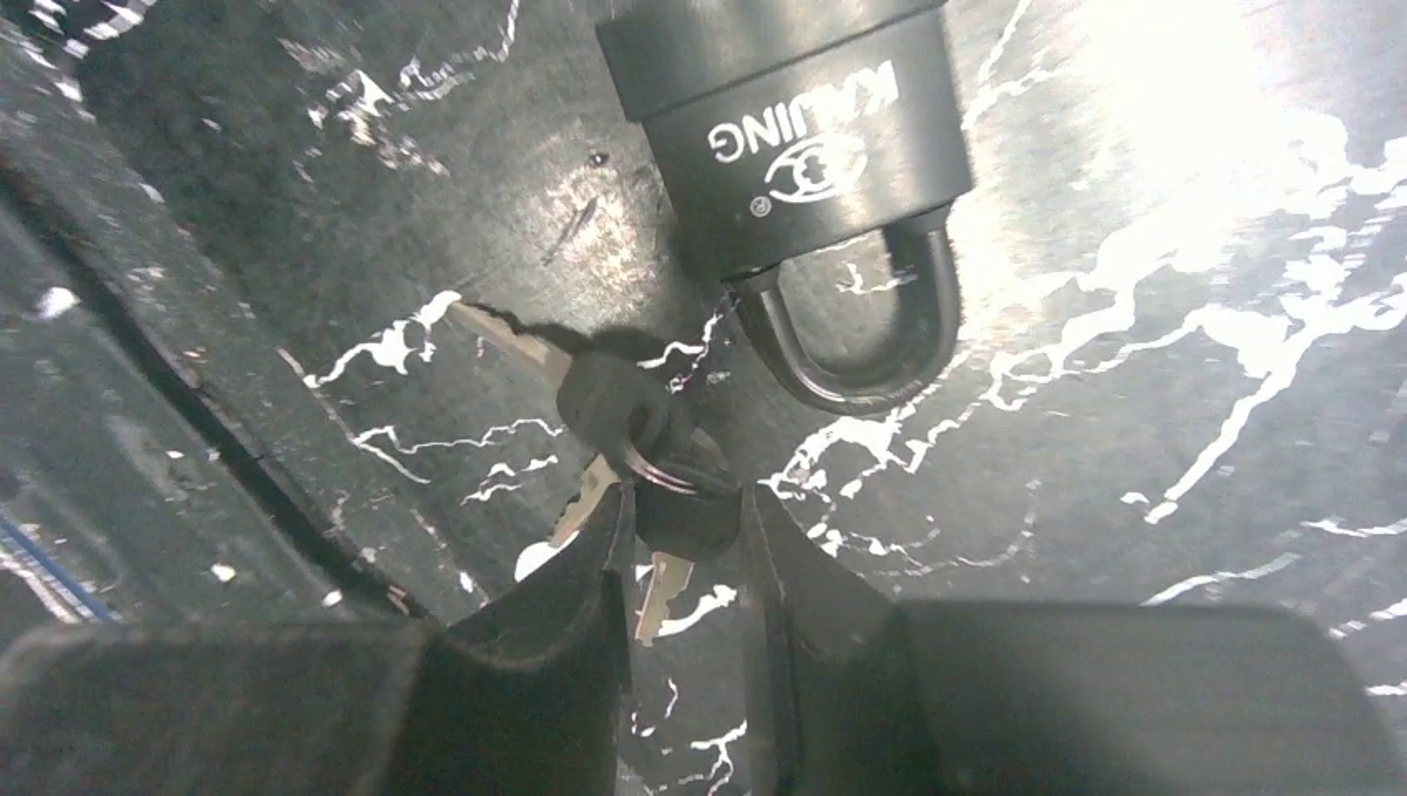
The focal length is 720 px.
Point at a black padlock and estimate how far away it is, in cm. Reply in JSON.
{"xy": [788, 95], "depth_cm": 11.6}
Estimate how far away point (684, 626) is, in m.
0.190
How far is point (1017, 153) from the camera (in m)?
0.144
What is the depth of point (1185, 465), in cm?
16.7
